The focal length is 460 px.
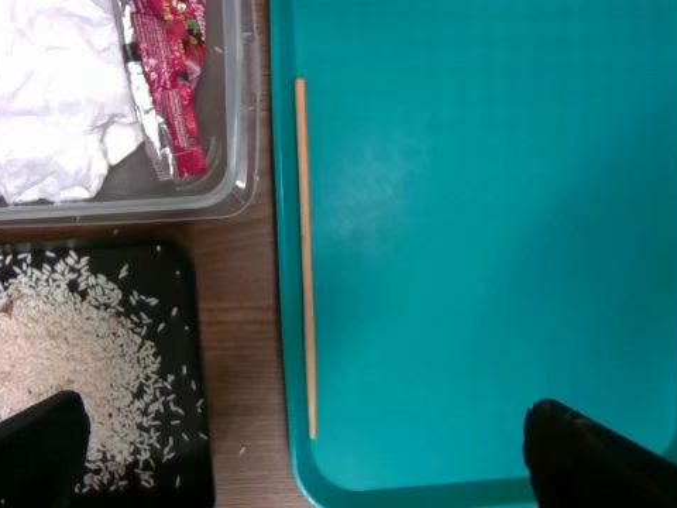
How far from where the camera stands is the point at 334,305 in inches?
12.28

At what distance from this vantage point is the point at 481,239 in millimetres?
321

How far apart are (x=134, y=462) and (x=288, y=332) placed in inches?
5.47

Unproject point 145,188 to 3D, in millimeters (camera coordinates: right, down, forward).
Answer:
(-123, -42, 285)

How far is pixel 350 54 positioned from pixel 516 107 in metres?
0.118

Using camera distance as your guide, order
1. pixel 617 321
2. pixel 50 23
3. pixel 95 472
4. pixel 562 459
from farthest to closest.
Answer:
1. pixel 617 321
2. pixel 95 472
3. pixel 50 23
4. pixel 562 459

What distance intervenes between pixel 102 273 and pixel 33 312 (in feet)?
0.166

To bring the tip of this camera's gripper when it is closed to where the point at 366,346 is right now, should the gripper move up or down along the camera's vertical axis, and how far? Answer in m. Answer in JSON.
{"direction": "down", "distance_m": 0.030}

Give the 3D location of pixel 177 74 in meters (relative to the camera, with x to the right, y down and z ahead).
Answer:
(-0.092, -0.102, 0.254)

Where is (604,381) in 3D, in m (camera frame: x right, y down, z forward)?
(0.192, 0.093, 0.342)

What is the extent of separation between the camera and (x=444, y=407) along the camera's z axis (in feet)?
1.076

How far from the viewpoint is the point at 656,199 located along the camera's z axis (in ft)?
1.101

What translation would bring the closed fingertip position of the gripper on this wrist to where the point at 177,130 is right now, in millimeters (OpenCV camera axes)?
(-83, -103, 156)

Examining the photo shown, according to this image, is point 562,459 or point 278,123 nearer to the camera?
point 562,459

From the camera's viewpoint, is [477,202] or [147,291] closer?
[147,291]

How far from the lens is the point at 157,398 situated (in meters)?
0.302

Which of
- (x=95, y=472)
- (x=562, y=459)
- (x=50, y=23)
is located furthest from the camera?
(x=95, y=472)

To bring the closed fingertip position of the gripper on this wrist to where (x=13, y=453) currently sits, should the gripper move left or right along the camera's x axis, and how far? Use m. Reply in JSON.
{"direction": "left", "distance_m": 0.044}

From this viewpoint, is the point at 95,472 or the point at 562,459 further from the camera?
the point at 95,472

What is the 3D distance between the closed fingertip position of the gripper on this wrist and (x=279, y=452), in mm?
251

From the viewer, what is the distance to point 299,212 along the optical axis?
0.994 feet

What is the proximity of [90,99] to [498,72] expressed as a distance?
0.261 metres

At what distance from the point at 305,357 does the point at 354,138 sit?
0.151 metres

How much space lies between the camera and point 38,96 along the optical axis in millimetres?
254

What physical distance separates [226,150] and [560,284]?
0.811 feet

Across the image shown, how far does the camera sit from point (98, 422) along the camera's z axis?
0.295 m

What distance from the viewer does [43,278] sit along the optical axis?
0.285 m
